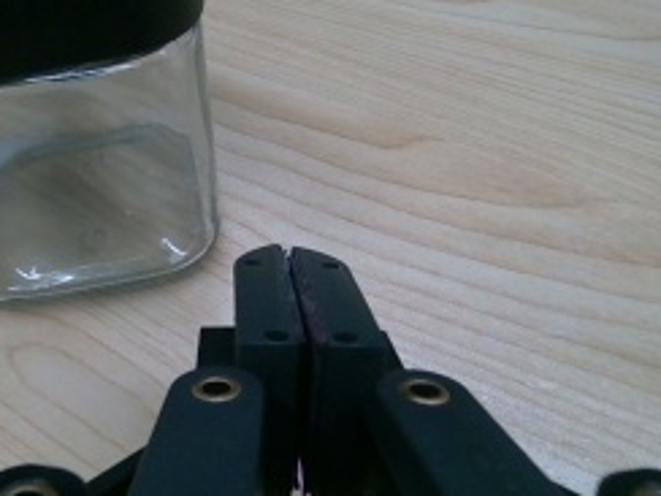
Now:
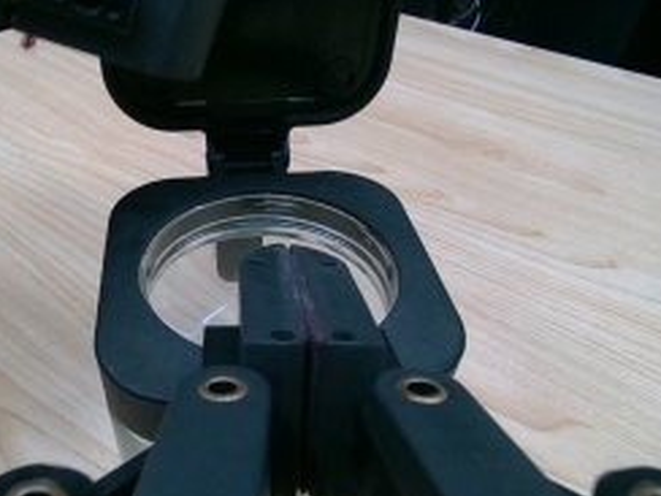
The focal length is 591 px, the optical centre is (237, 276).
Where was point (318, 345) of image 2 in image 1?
on the gripper
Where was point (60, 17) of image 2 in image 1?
moved
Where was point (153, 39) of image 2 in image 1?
moved
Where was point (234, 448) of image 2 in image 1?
on the gripper
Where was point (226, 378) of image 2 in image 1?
on the gripper
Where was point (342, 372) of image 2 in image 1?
on the gripper
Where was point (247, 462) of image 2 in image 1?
on the gripper
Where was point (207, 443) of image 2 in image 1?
on the gripper
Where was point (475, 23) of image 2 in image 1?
out of view
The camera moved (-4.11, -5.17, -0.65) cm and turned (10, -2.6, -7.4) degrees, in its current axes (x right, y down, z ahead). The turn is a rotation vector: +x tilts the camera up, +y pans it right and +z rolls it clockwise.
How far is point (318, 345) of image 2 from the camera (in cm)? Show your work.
In image 1: it moves with the camera, so can't triangulate
Estimated depth ≈ 7.8 cm
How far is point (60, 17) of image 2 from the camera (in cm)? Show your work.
In image 1: it moved, so can't triangulate
Estimated depth ≈ 11.4 cm
